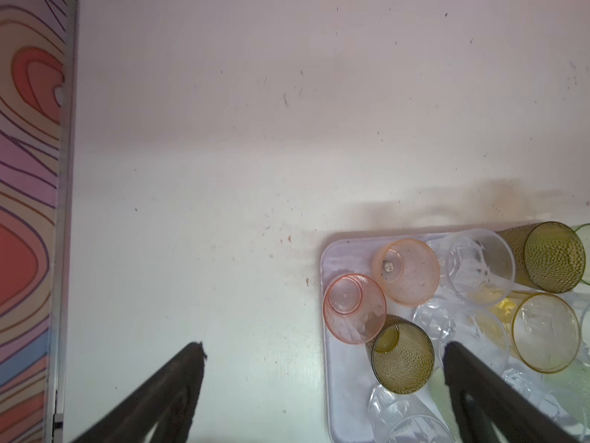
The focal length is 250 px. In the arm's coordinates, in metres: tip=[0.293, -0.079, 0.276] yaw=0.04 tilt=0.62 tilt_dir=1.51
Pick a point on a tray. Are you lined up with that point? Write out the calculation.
Tray: pixel (347, 256)
Going straight down, the gripper lands at: (306, 285)
Error right in the image: about 0.059 m
Error up in the image: about 0.039 m
Image right, in the arm's axes = (cos(yaw), sin(yaw)) = (cos(0.04), sin(0.04)) = (0.999, 0.040)
Image up, in the arm's axes = (-sin(yaw), cos(yaw)) = (-0.040, 0.999)
Move = error right * image right + error up * image up = 0.059 * (0.999, 0.040) + 0.039 * (-0.040, 0.999) = (0.057, 0.041) m
Target = tip + move = (0.293, -0.079) + (0.057, 0.041) = (0.350, -0.038) m
Distance to move = sqrt(0.057^2 + 0.041^2) = 0.070 m
Lined up (within 0.02 m)? 0.070 >= 0.02, so no
